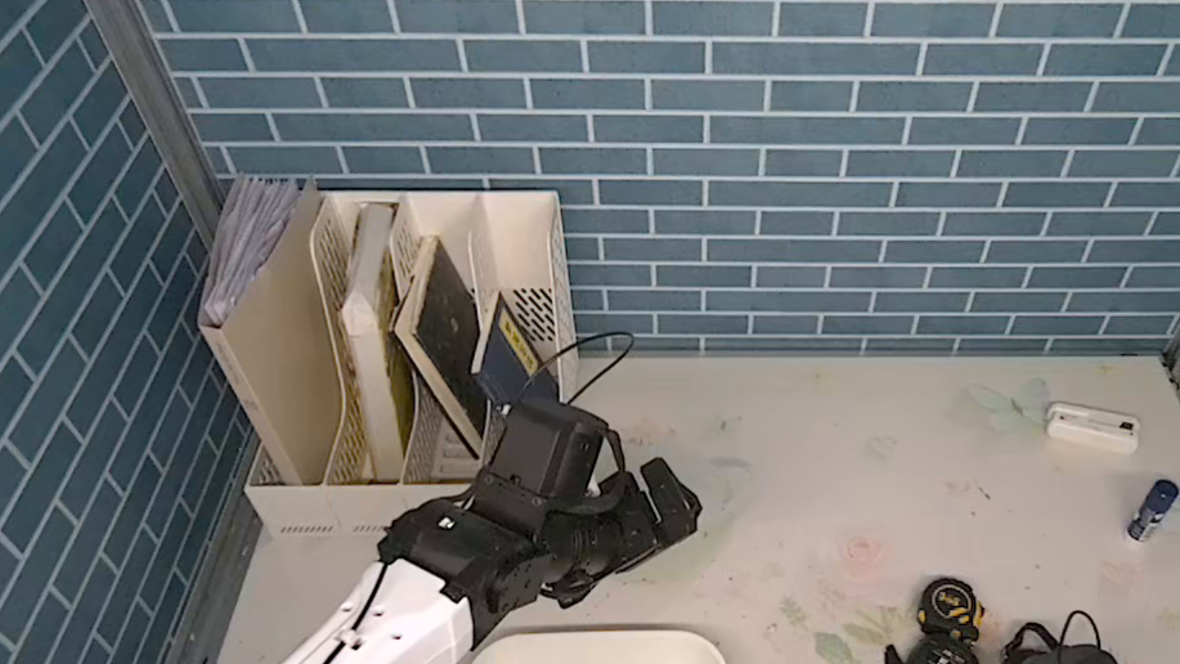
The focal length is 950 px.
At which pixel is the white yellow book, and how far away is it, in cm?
(377, 319), 90.0 cm
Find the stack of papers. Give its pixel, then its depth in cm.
(258, 212), 94.4 cm
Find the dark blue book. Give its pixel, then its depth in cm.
(519, 381), 108.1 cm
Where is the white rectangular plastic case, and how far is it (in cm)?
(1106, 430), 113.9 cm
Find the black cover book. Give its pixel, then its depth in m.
(438, 330), 1.009 m
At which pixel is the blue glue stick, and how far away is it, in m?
(1163, 493), 0.992 m
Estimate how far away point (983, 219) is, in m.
1.110
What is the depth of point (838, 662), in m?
0.964
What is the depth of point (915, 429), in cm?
115.8
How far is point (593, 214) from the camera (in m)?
1.100
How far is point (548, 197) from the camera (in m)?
1.021
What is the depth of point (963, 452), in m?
1.142
